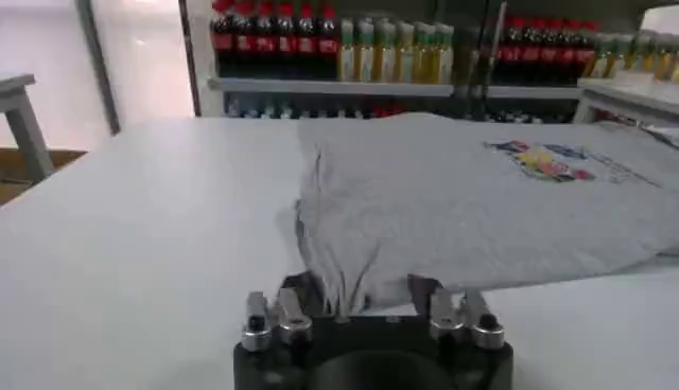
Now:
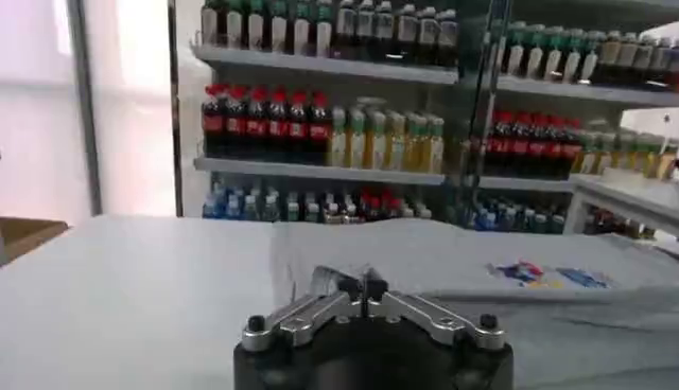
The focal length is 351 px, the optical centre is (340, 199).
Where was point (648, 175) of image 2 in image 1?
[662, 77]
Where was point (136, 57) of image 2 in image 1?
out of view
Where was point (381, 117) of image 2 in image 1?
[390, 27]
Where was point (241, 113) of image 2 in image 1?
[250, 30]
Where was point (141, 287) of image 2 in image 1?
[202, 159]
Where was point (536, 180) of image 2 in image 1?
[544, 88]
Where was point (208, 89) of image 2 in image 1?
[215, 5]
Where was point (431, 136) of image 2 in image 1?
[440, 45]
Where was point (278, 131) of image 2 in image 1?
[287, 47]
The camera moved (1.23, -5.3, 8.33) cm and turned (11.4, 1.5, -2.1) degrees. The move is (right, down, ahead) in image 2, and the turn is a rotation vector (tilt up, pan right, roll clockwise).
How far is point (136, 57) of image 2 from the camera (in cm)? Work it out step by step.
Match in image 1: out of view, so can't triangulate
Depth ≈ 164.3 cm
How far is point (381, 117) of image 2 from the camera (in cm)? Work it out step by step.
Match in image 1: (390, 27)
Lens distortion: small
Corrected for the turn = (390, 27) rotated by (-11.4, -1.5, 2.1) degrees = (382, 109)
Shift in y = 109 - 117 = -8 px, too small to triangulate
Depth ≈ 124.4 cm
